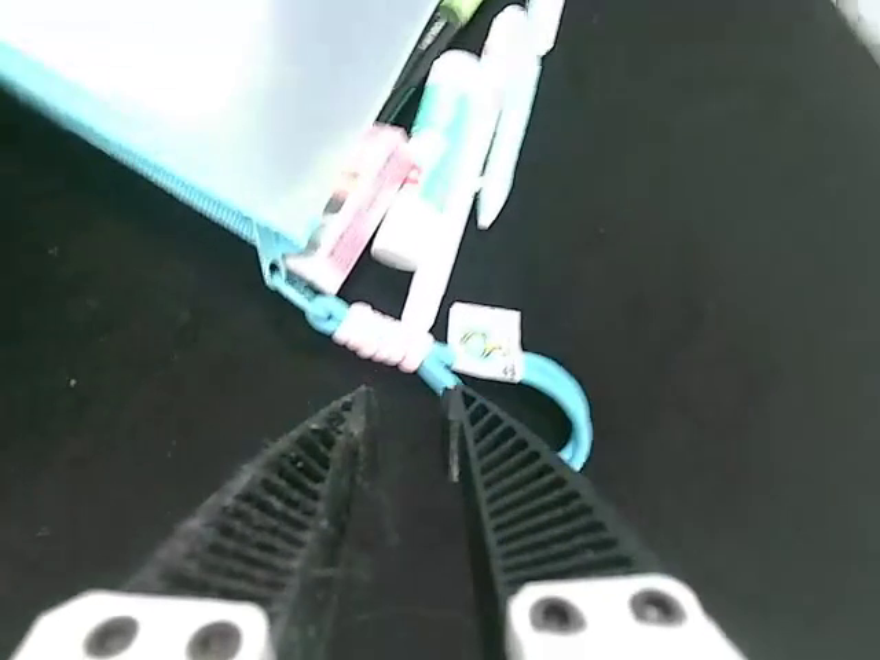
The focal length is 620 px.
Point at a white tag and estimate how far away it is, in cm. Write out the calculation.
Location: (484, 336)
Edges: (481, 377), (490, 307)
Size in the image = √((490 - 481)² + (377 - 307)²) = 71 px
Physical size ≈ 2.8 cm
Distance from the camera = focal length · physical size / size in the image = 620 · 2.8 / 71 = 24.5 cm
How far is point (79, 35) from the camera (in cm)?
19.0
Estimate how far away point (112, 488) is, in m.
0.186
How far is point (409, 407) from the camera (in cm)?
23.0
